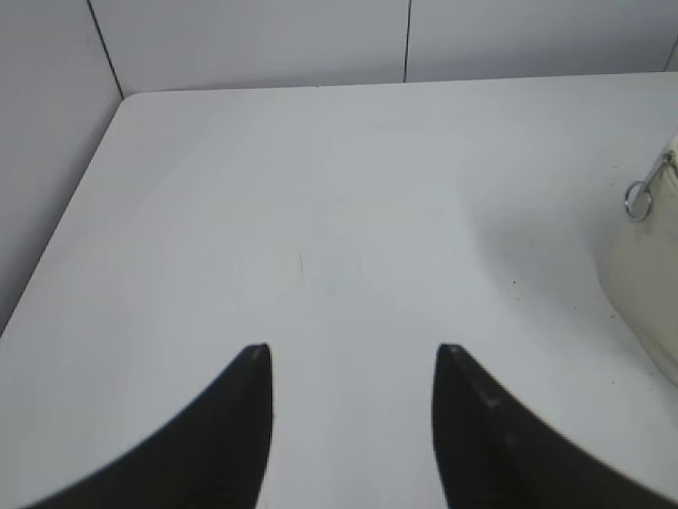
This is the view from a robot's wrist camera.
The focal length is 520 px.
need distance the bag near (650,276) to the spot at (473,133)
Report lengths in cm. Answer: Around 29.7 cm.
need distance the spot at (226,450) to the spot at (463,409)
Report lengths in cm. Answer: Around 4.1 cm.
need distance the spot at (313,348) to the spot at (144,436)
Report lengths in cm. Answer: Around 13.6 cm.
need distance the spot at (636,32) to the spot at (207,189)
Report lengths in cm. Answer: Around 62.6 cm.
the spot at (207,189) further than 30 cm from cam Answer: Yep
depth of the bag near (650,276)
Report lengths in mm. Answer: 378 mm or so.
